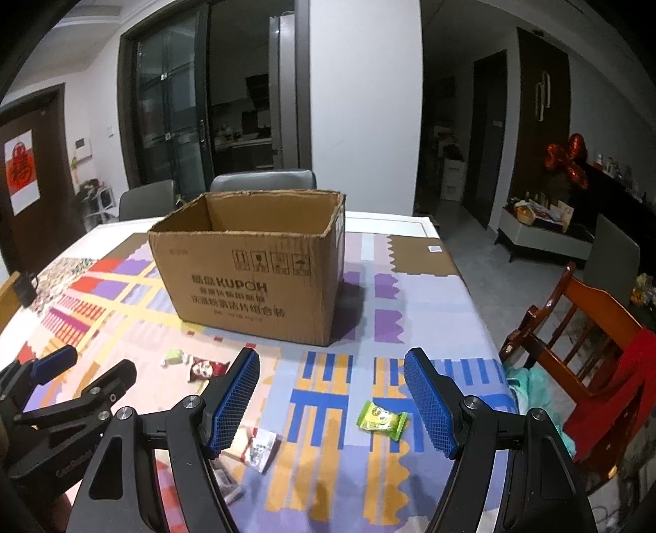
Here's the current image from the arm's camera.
Measure how far pixel (148, 142) and pixel (355, 210) are from each other. (Unit: mm) Use a full sentence.
The actual distance between pixel (148, 142) and pixel (355, 210) is close to 1713 millimeters.
Need depth of pixel (327, 465) from the camera. (Unit: mm) Use a full sentence.
Pixel (327, 465) appears at a camera distance of 188 millimeters.
I'm trying to figure out if pixel (347, 490) or pixel (355, 210) is closer to the camera. Which? Use a full sentence.
In the depth comparison of pixel (347, 490) and pixel (355, 210), the closer one is pixel (347, 490).
What's the length of the vector from pixel (286, 408) to pixel (327, 465)? (Unit: mm) Use a full sentence.
Pixel (327, 465) lies at a distance from pixel (286, 408) of about 75 millimeters.
